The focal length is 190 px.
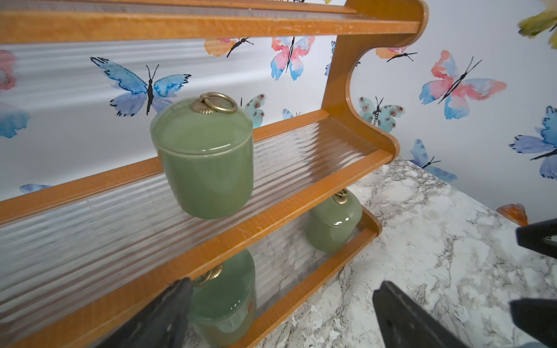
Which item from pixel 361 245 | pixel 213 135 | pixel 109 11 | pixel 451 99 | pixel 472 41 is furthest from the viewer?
pixel 451 99

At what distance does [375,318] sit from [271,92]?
0.508 m

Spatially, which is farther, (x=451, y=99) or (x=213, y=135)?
(x=451, y=99)

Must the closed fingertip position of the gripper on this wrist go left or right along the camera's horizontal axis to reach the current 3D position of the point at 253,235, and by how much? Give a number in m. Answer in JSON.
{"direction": "left", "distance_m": 0.025}

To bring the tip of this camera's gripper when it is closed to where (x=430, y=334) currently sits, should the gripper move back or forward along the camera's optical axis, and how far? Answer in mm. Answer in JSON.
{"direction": "back", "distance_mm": 33}

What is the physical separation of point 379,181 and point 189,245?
0.448 metres

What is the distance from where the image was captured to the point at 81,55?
28.3cm

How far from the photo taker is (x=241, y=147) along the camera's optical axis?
0.470 feet

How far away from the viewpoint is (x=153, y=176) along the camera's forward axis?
0.213 metres

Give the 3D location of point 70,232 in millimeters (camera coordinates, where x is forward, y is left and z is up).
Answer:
(163, 176, -43)

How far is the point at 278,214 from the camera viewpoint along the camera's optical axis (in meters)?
0.189

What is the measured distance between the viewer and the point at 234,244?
0.163m

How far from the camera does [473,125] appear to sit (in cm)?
47.5

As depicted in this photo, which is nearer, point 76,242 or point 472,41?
point 76,242

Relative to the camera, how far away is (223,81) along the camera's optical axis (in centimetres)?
43.6

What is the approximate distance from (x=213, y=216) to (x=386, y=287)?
0.453ft

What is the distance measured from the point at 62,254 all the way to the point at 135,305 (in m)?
0.079

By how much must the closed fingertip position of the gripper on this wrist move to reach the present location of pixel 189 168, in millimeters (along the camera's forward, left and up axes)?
(43, 65, 56)

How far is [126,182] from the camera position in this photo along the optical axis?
0.662 feet

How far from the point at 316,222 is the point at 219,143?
0.186 m

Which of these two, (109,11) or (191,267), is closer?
(109,11)

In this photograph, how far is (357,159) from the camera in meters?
0.266

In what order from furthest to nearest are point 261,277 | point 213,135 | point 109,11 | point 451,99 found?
point 451,99
point 261,277
point 213,135
point 109,11

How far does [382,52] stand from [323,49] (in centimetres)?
17.3

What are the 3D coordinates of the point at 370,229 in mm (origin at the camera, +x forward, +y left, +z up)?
(347, -159, -88)

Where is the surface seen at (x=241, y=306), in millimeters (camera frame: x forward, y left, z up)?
(181, 37, -112)

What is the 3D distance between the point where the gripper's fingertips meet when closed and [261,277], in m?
0.224
